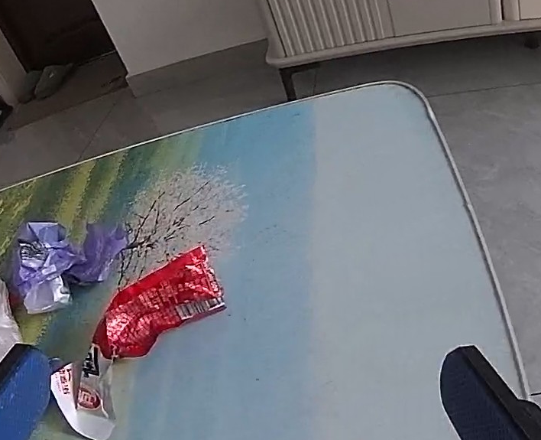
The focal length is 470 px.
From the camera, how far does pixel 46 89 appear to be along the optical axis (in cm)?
204.2

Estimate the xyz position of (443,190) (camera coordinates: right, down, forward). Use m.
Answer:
(0.100, -0.017, 0.260)

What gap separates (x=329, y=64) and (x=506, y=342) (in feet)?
4.26

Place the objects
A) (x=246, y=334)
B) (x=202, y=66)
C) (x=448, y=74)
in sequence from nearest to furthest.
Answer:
(x=246, y=334)
(x=448, y=74)
(x=202, y=66)

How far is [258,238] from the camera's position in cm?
28.1

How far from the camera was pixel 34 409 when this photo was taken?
9.5 cm

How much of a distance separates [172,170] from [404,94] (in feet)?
0.62

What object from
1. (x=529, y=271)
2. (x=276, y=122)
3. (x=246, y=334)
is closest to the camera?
(x=246, y=334)

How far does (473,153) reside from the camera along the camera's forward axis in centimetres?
93.5

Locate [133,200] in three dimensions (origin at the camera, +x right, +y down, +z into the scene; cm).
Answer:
(-10.5, -1.5, 35.0)

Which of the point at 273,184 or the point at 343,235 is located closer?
the point at 343,235

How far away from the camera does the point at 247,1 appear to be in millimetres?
1348

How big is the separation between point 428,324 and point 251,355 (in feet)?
0.28

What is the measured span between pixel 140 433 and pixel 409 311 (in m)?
0.14

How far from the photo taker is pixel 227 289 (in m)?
0.26

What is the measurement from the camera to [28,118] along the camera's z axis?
6.480 ft

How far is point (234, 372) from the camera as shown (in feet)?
0.72

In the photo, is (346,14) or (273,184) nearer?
(273,184)

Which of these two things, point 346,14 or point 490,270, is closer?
point 490,270

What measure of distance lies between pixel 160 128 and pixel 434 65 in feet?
2.78

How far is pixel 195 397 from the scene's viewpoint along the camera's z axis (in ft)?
0.71

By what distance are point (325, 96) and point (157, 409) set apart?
0.26 m

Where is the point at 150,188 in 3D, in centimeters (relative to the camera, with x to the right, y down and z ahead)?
(-9.2, -2.4, 35.3)
